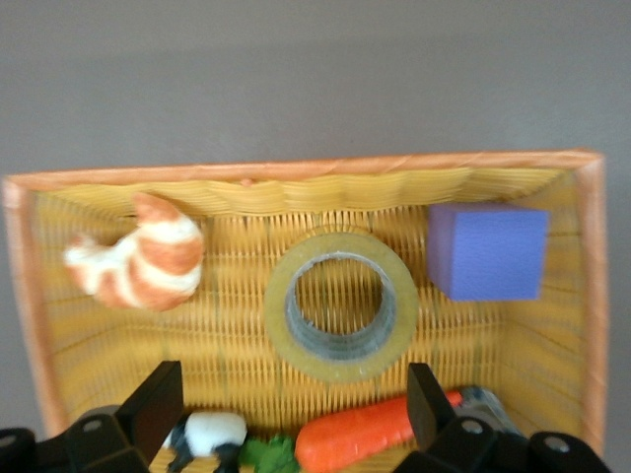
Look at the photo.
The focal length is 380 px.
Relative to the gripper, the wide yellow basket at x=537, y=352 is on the right.
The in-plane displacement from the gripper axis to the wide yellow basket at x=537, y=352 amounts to 7.2 inches to the right and 1.5 inches down.
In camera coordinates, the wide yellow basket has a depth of 11.8 inches.
